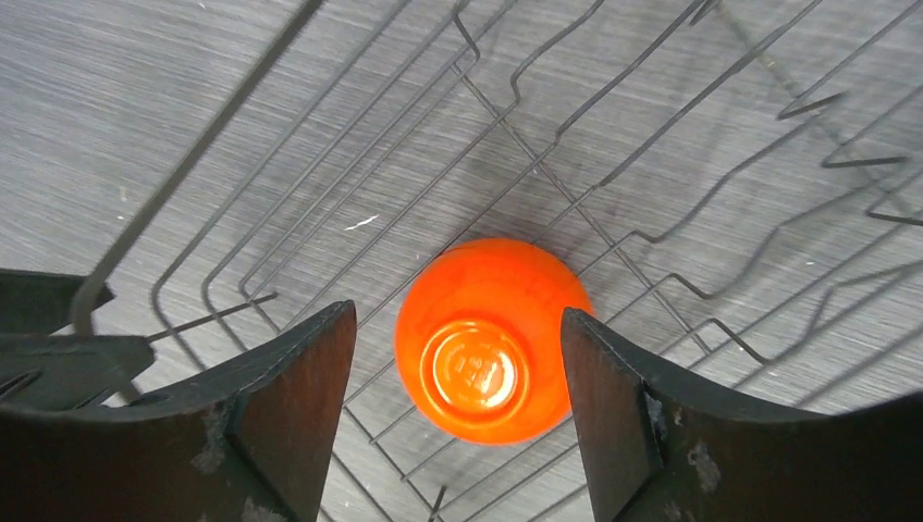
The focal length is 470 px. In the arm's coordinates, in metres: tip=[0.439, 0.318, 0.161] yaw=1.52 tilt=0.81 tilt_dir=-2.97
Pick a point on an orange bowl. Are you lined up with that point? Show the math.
Orange bowl: pixel (491, 294)
Going straight down, the gripper lands at: (491, 285)
Gap right in the image ≈ -0.001 m
Gap up in the image ≈ -0.004 m
Image right, in the arm's axes = (cos(yaw), sin(yaw)) = (cos(1.52), sin(1.52)) = (0.051, 0.999)
Image up, in the arm's axes = (-sin(yaw), cos(yaw)) = (-0.999, 0.051)
Move = gap right * image right + gap up * image up = -0.001 * (0.051, 0.999) + (-0.004) * (-0.999, 0.051) = (0.004, -0.001) m
Goal = tip + move = (0.439, 0.318) + (0.004, -0.001) = (0.443, 0.317) m
Length of the move = sqrt(0.004^2 + (-0.001)^2) = 0.004 m
Lined up (within 0.02 m)? 0.004 < 0.02, so yes
